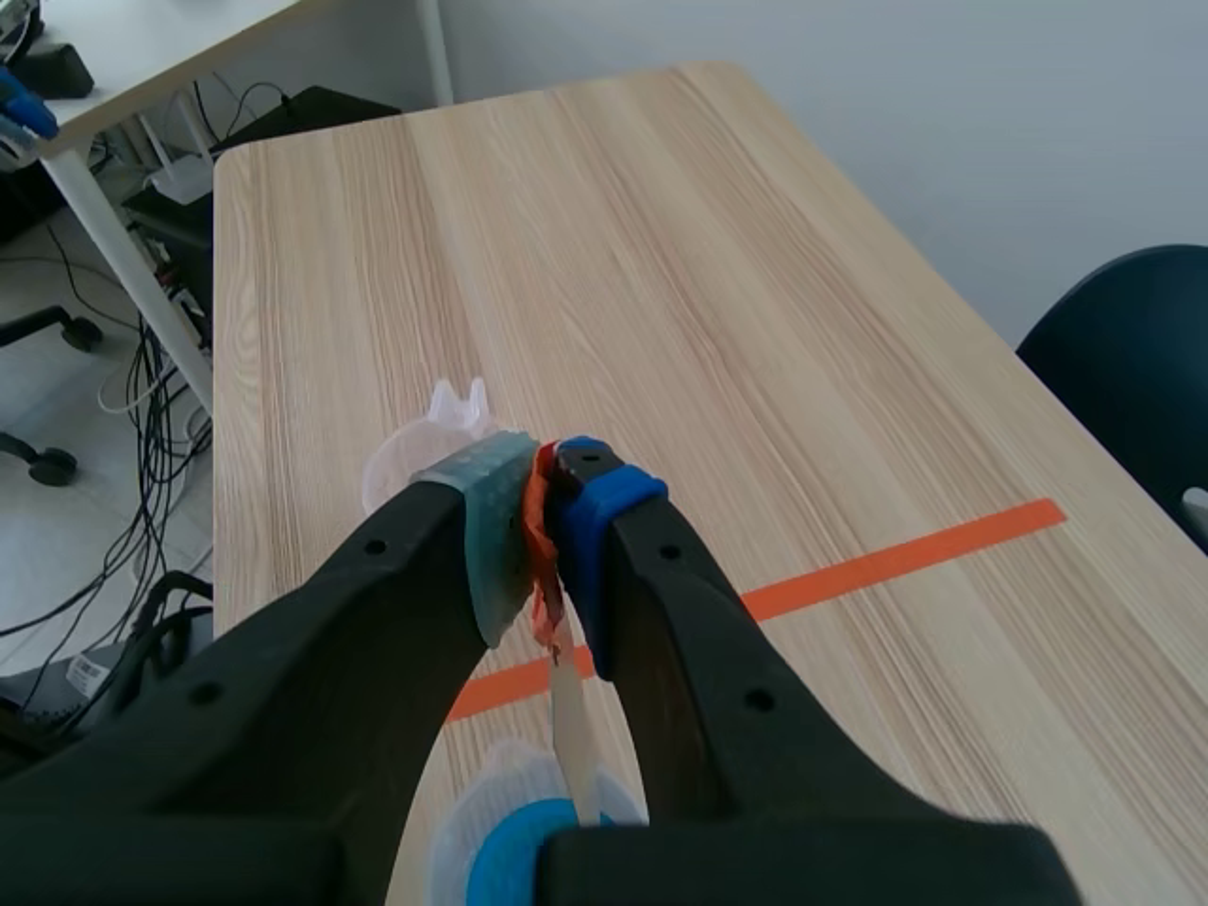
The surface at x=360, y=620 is 34.3 centimeters above the tabletop.
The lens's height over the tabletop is 41.5 centimeters.
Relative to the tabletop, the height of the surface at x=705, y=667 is 34.7 centimeters.
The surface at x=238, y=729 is 35.4 centimeters above the tabletop.
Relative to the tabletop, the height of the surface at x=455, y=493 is 33.0 centimeters.
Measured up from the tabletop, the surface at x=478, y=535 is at 32.3 centimeters.
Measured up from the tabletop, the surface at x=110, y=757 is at 35.6 centimeters.
